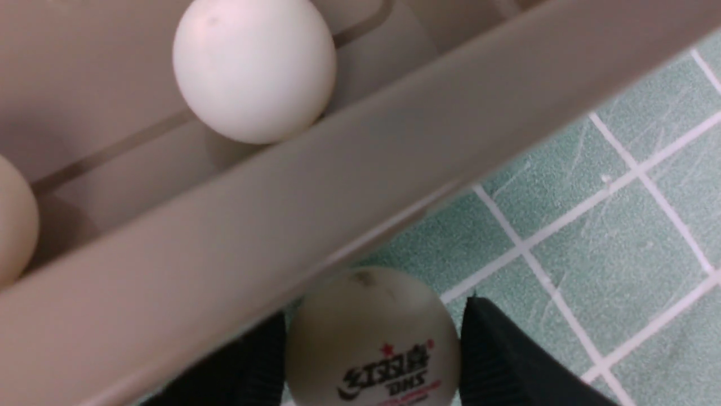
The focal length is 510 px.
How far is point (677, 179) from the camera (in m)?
0.164
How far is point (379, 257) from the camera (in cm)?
14.4
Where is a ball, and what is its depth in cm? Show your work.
Pixel: (374, 345)
Edge pixels: (287, 336), (457, 336)
Size in pixels = 457 - 287 = 170 px
Real size: about 3.6 cm
Distance from the camera = focal length * real size / size in pixels = 510 * 3.6 / 170 = 10.8 cm
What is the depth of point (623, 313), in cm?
15.0
